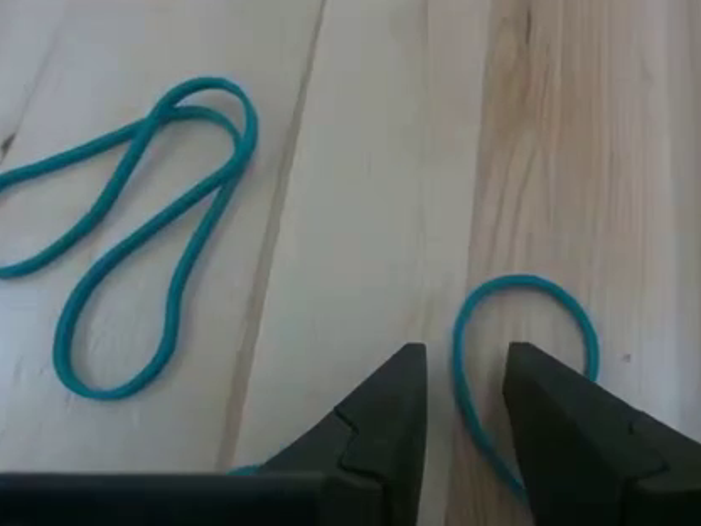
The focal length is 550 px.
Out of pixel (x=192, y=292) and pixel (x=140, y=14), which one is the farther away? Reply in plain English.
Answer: The farther one is pixel (x=140, y=14).
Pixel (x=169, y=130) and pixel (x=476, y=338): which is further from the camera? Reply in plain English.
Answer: Pixel (x=169, y=130) is further away.
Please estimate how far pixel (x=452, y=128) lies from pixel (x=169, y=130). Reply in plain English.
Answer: About 0.071 metres, straight-line.
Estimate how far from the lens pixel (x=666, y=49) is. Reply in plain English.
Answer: 0.125 metres.
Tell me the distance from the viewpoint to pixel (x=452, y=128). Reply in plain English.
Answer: Roughly 0.129 metres.
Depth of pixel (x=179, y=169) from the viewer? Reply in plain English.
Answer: It's roughly 0.139 metres from the lens.
